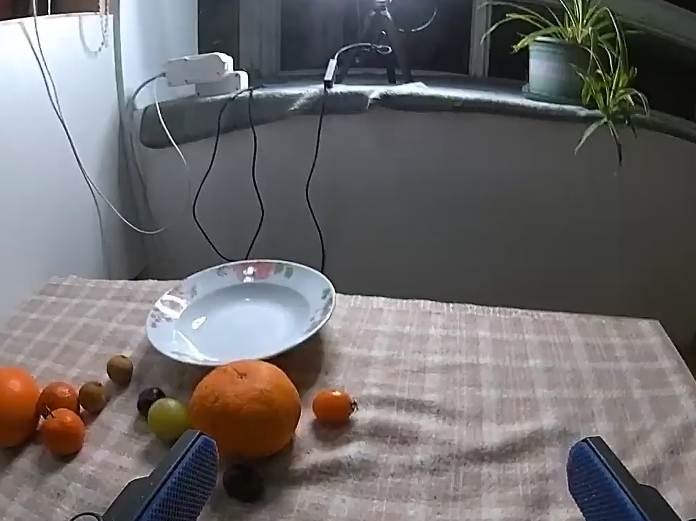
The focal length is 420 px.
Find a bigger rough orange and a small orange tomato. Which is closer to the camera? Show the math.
Bigger rough orange: pixel (247, 405), depth ≈ 24.4 cm
Small orange tomato: pixel (335, 405), depth ≈ 28.6 cm
Comparison: 24.4 < 28.6
Closer to the camera: bigger rough orange
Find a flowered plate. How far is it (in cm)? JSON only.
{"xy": [240, 309], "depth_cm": 39.7}
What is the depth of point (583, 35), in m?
0.483
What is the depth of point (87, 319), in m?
0.385
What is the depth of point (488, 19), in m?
0.923
